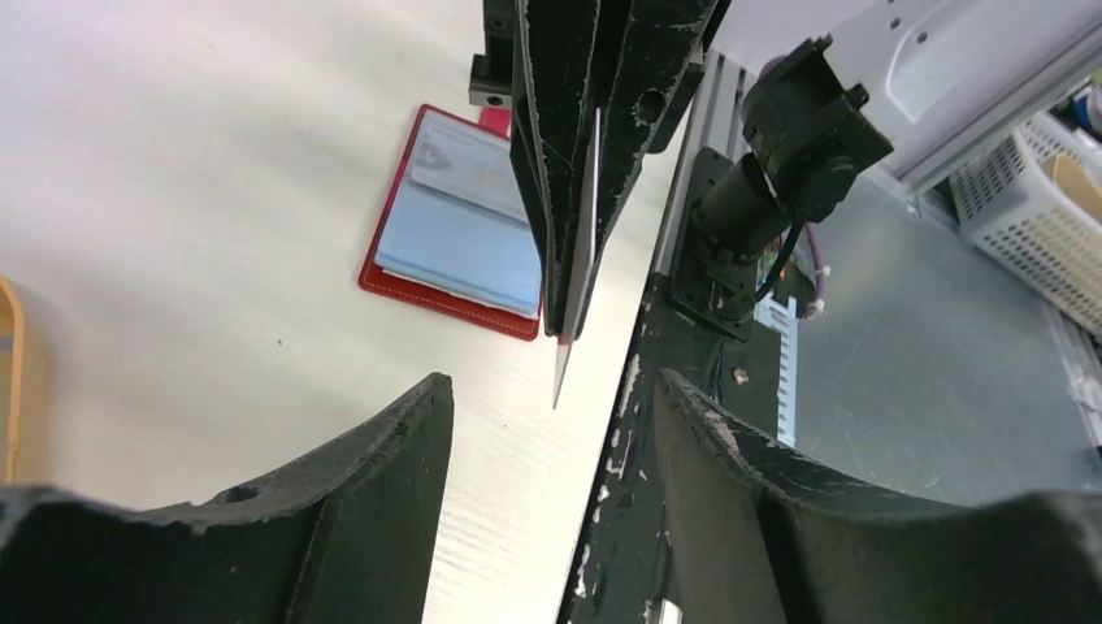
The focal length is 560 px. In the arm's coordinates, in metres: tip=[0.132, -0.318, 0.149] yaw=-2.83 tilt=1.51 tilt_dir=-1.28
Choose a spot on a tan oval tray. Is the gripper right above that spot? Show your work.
Tan oval tray: at (25, 364)
Spot straight below the gripper: (434, 520)
Gap right in the image ≈ -0.156 m
Gap up in the image ≈ 0.028 m
Image right, in the arm's axes = (cos(yaw), sin(yaw)) = (cos(-2.83), sin(-2.83)) = (-0.952, -0.307)
Image up, in the arm's axes = (-sin(yaw), cos(yaw)) = (0.307, -0.952)
Move = gap right × image right + gap up × image up = -0.156 × (-0.952, -0.307) + 0.028 × (0.307, -0.952) = (0.157, 0.021) m
Target = tip + move = (0.132, -0.318) + (0.157, 0.021) = (0.289, -0.297) m
Length of the move = √(0.157² + 0.021²) = 0.158 m
Lined up (within 0.02 m)? 0.158 ≥ 0.02, so no
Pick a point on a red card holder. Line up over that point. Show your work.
Red card holder: at (380, 282)
Spot straight below the gripper: (434, 520)
Gap right in the image ≈ -0.046 m
Gap up in the image ≈ 0.117 m
Image right, in the arm's axes = (cos(yaw), sin(yaw)) = (cos(-2.83), sin(-2.83)) = (-0.952, -0.307)
Image up, in the arm's axes = (-sin(yaw), cos(yaw)) = (0.307, -0.952)
Move = gap right × image right + gap up × image up = -0.046 × (-0.952, -0.307) + 0.117 × (0.307, -0.952) = (0.080, -0.097) m
Target = tip + move = (0.132, -0.318) + (0.080, -0.097) = (0.212, -0.415) m
Length of the move = √(0.080² + (-0.097)²) = 0.126 m
Already lined up (within 0.02 m)? 0.126 ≥ 0.02, so no
